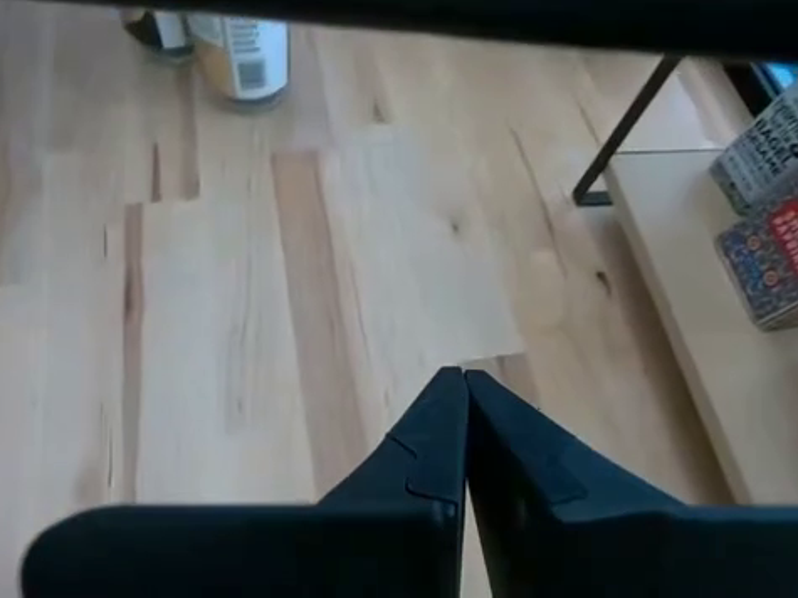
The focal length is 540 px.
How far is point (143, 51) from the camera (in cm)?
37.2
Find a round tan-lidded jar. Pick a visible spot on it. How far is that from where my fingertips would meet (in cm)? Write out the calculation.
Where the fingertips would meet: pixel (465, 392), depth ≈ 10.9 cm
Round tan-lidded jar: pixel (241, 44), depth ≈ 31.3 cm
Forward = object depth − fingertip depth = 31.3 − 10.9 = 20.4 cm
Right of the fingertips ≈ -11.0 cm
Down from the fingertips ≈ -16.7 cm
Total distance = √(forward² + right² + down²) = √(20.4² + (-11.0)² + (-16.7)²) = 28.6 cm
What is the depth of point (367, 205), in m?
0.350
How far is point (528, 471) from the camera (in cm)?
6.5
